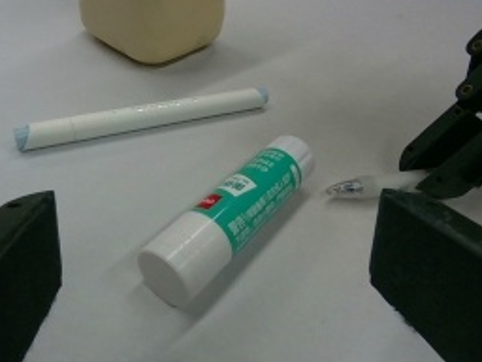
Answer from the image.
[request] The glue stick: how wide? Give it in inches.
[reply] 0.9 inches
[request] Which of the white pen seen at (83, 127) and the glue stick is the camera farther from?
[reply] The white pen
